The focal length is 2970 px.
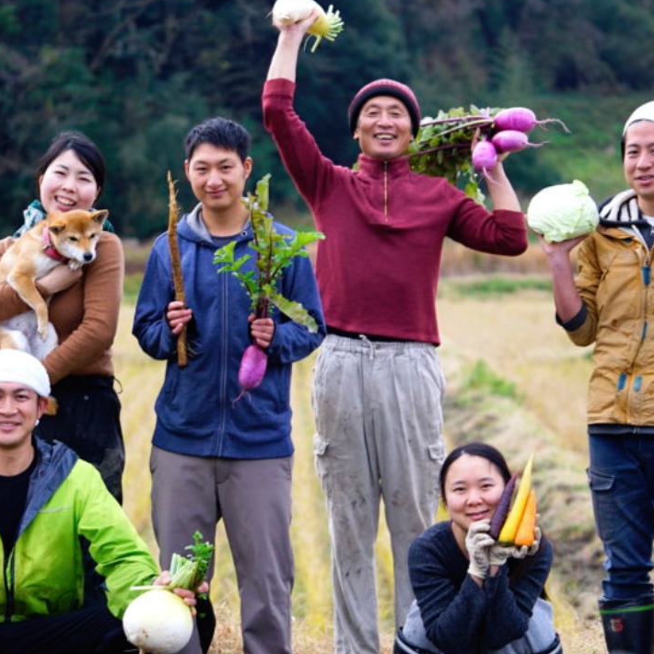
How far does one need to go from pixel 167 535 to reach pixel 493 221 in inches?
80.0

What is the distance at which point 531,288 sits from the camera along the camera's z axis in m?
78.2

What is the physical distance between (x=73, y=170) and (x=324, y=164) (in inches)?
41.2

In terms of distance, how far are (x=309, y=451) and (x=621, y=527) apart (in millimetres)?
20748

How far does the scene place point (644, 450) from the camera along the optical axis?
37.0ft

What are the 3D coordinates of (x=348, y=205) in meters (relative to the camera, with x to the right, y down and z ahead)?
(0.09, -0.50, 12.26)

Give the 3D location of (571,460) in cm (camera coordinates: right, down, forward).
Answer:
(238, 130, 2899)

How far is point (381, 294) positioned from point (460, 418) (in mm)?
23679

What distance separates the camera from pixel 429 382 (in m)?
12.1

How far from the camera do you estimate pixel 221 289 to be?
1146 cm

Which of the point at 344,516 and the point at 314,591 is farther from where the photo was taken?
the point at 314,591

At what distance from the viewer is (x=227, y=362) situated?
446 inches

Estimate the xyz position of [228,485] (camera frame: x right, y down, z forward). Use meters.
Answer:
(-0.37, 0.61, 11.34)

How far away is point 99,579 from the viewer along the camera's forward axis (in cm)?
1060

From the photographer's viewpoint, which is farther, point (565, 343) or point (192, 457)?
point (565, 343)

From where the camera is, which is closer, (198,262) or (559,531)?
(198,262)

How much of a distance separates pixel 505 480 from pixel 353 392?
148 cm

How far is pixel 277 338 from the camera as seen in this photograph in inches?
441

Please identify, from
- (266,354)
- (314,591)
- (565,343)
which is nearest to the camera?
(266,354)

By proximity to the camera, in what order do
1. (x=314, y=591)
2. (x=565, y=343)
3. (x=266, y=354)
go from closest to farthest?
(x=266, y=354) → (x=314, y=591) → (x=565, y=343)

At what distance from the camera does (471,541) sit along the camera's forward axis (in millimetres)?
10192

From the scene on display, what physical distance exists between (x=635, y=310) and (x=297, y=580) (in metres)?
9.76

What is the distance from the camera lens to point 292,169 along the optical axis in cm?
1234
